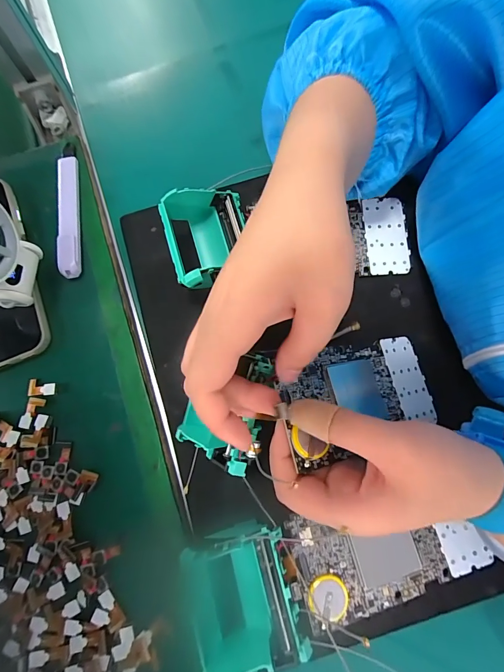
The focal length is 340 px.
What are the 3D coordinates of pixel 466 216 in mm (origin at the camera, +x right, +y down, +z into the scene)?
(142, -79, 222)

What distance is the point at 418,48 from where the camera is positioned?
18.6 cm

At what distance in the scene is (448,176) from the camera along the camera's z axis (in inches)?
8.19

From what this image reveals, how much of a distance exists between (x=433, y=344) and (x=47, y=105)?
39.1 centimetres

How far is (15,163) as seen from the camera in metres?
0.302

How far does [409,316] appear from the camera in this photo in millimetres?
265

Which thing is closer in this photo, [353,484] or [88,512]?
[353,484]

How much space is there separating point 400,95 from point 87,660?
1.292ft

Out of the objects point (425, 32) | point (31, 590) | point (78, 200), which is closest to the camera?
point (425, 32)

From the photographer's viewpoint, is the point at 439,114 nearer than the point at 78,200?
Yes

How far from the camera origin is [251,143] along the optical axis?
0.430 metres

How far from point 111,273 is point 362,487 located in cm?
23.4

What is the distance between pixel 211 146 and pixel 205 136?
0.051 ft

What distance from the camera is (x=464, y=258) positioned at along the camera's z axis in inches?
8.77

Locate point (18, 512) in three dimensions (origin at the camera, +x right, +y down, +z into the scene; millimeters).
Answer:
(-158, 119, 228)

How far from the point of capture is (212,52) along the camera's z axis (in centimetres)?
33.5

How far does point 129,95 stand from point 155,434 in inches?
14.20

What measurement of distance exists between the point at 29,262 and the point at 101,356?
0.085 metres

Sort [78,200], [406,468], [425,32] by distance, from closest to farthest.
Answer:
[406,468]
[425,32]
[78,200]

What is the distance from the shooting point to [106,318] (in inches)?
10.34

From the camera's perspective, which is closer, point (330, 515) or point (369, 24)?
point (330, 515)

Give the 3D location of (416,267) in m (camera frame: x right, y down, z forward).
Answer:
(0.133, -0.055, 0.273)

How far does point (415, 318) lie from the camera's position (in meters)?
0.265
